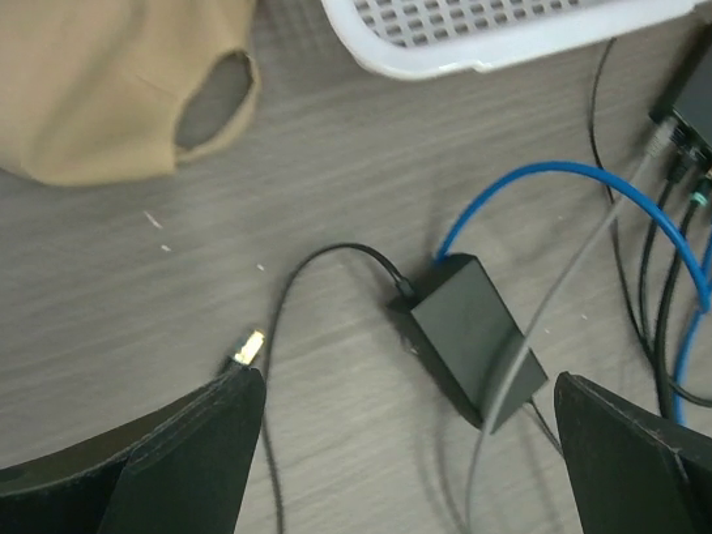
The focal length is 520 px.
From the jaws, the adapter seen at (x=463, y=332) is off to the right as seen in the photo.
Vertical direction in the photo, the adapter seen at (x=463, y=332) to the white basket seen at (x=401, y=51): up.
